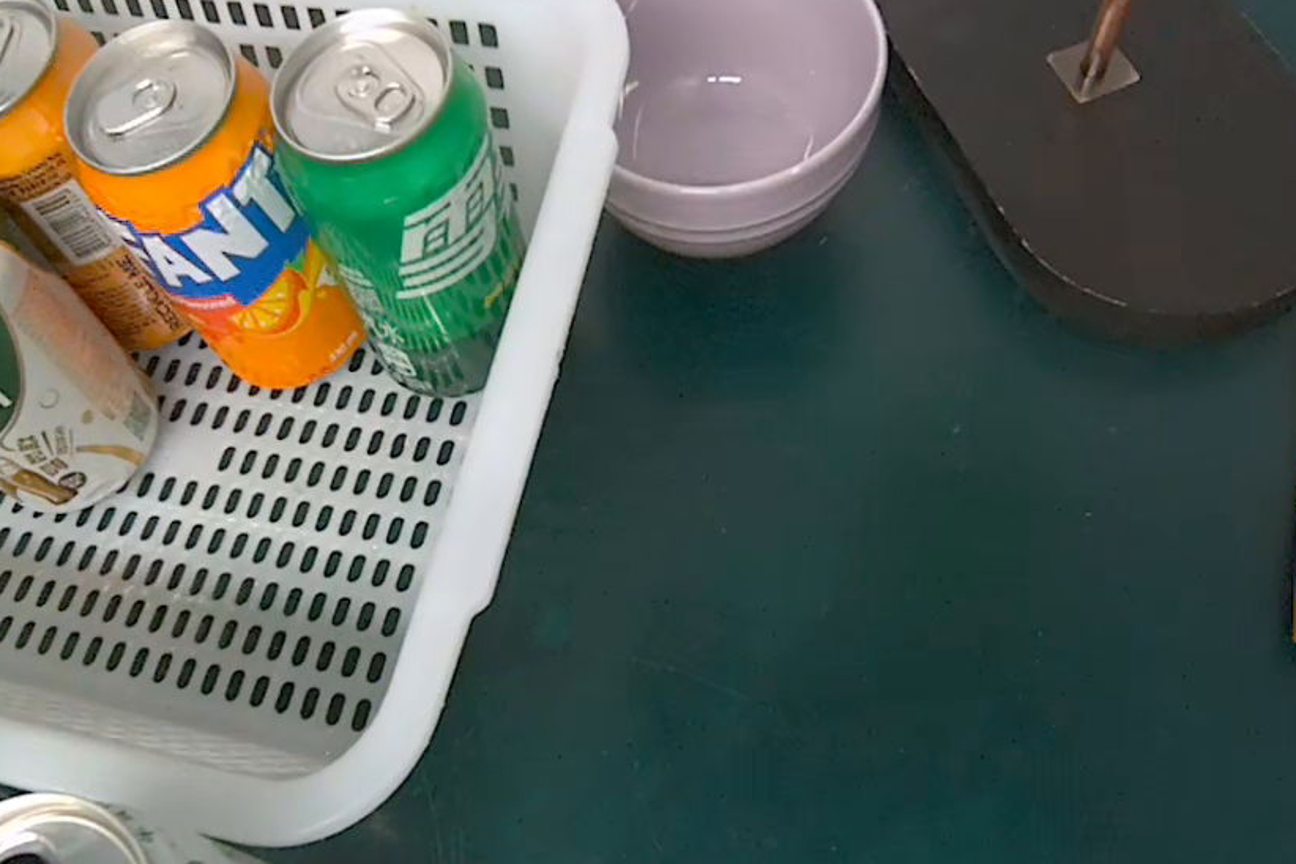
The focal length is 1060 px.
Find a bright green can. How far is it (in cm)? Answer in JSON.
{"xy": [383, 130], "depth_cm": 30.5}
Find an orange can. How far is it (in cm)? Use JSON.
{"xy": [172, 103], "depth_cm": 32.0}
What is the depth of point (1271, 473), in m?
0.356
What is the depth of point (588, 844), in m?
0.336
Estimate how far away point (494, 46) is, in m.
0.358
